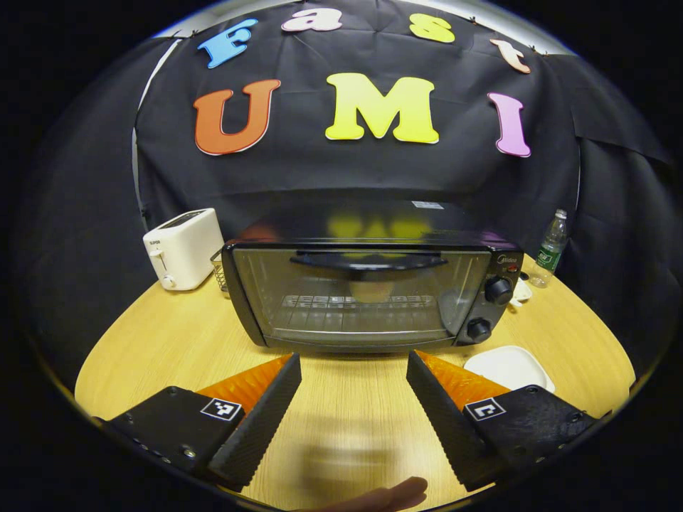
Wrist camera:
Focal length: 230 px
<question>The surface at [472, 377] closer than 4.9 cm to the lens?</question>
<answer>no</answer>
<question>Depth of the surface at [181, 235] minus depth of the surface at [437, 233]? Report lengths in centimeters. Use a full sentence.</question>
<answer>The depth offset of the surface at [181, 235] relative to the surface at [437, 233] is 16.1 cm.</answer>
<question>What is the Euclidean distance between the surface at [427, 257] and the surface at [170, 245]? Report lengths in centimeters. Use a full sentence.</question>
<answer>The 3D distance between the surface at [427, 257] and the surface at [170, 245] comes to 44.6 cm.</answer>
